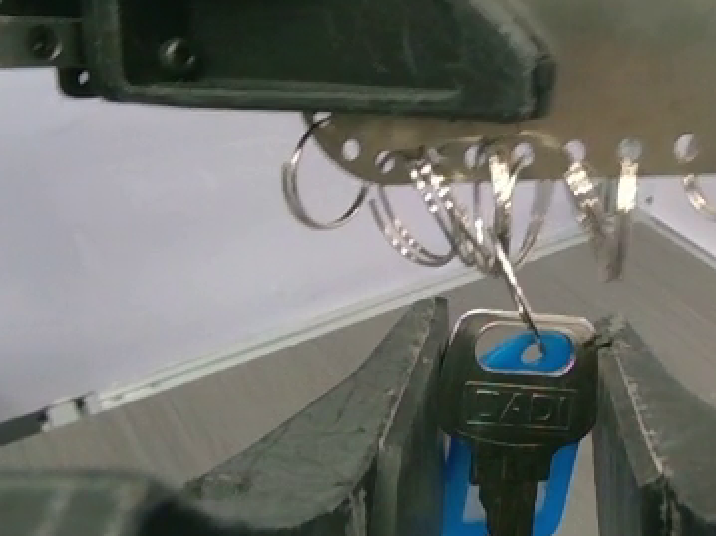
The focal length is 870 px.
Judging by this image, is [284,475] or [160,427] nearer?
[284,475]

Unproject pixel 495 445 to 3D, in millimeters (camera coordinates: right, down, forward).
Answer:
(20, 26, 124)

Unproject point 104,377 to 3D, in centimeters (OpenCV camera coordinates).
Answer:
(-23.2, 10.3, 89.0)

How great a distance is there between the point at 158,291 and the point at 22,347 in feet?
0.394

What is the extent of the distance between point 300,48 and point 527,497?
0.090m

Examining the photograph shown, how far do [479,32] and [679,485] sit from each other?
89 millimetres

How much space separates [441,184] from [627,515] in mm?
84

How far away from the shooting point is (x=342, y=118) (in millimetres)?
164

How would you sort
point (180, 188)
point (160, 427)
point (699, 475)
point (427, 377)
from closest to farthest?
point (699, 475)
point (427, 377)
point (160, 427)
point (180, 188)

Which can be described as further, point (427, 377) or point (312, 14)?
point (312, 14)

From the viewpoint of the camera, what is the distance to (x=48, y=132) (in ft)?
2.468

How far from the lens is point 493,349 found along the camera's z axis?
0.427 ft

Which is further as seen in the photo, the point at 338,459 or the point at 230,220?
the point at 230,220

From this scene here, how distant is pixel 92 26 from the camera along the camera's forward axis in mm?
170

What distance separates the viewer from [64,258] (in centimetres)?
81.4

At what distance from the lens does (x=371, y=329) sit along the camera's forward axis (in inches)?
33.93

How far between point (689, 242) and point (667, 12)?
35.73 inches

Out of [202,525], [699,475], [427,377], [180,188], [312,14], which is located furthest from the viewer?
[180,188]

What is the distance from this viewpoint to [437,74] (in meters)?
0.147

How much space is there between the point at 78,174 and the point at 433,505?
71.4cm

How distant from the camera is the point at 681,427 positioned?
0.088 metres

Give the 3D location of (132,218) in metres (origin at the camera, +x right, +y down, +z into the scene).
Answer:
(-0.193, -0.045, 0.820)

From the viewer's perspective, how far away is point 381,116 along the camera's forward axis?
0.158 m
